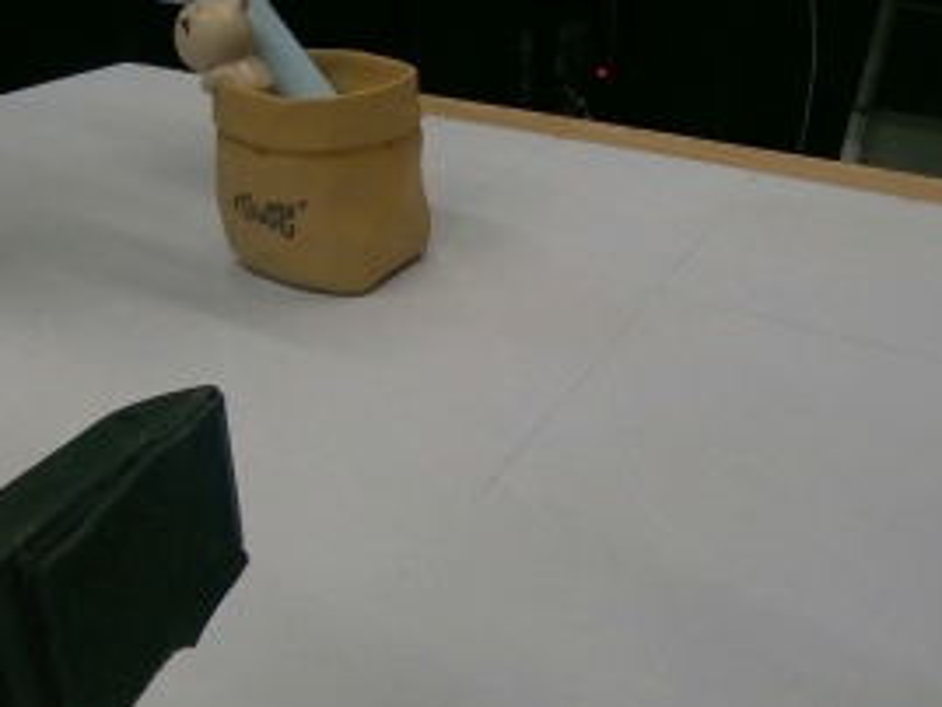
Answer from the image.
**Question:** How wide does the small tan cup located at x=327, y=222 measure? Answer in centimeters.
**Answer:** 7.6 centimeters

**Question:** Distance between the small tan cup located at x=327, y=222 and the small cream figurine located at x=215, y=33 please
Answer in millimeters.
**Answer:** 73 millimeters

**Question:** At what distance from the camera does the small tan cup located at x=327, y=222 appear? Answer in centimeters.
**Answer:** 28.1 centimeters

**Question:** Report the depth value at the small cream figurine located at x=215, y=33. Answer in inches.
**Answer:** 10.3 inches

